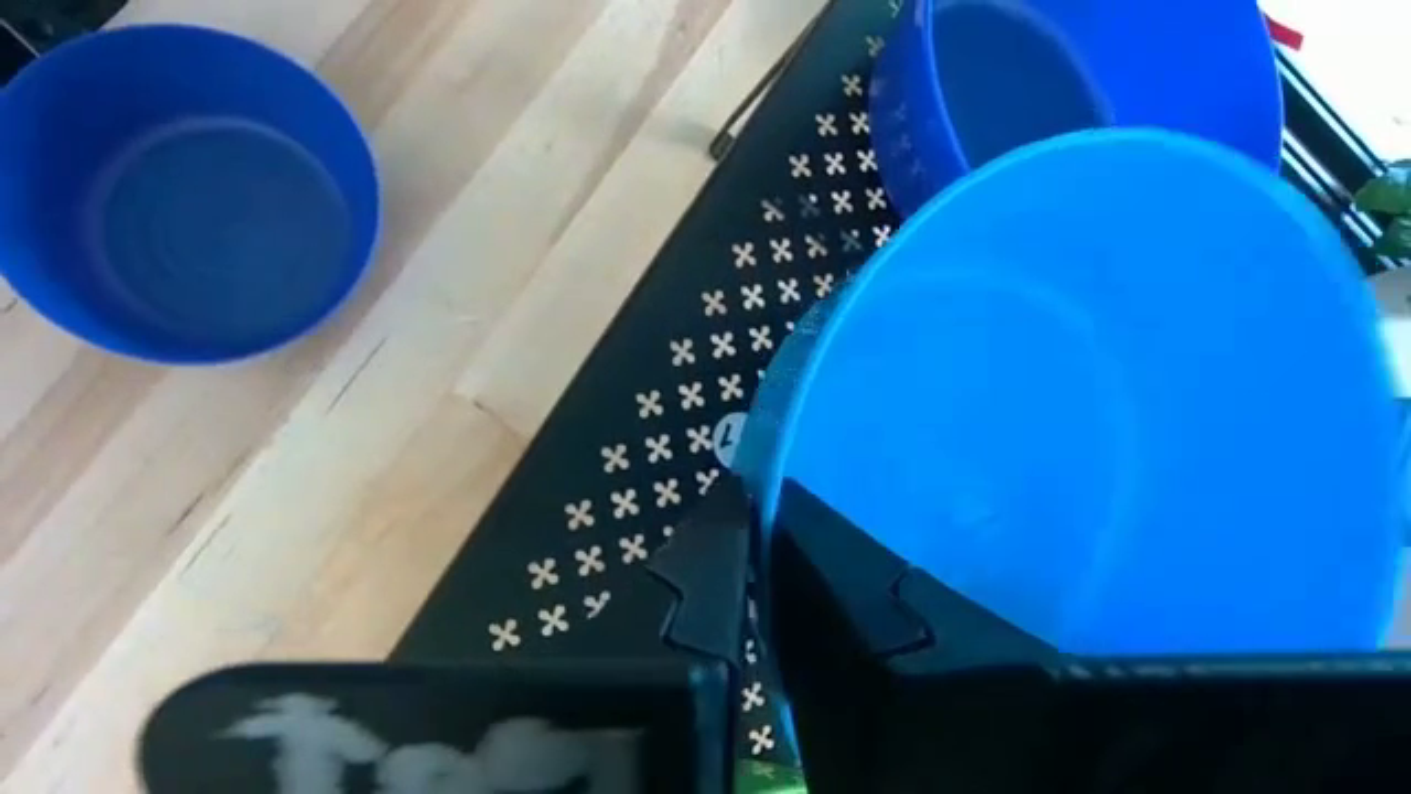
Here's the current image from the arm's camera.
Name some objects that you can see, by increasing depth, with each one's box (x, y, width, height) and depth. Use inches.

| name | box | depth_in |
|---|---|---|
| dark blue bowl | [871, 0, 412, 216] | 8.7 |
| dark blue bowl | [0, 24, 379, 340] | 10.9 |

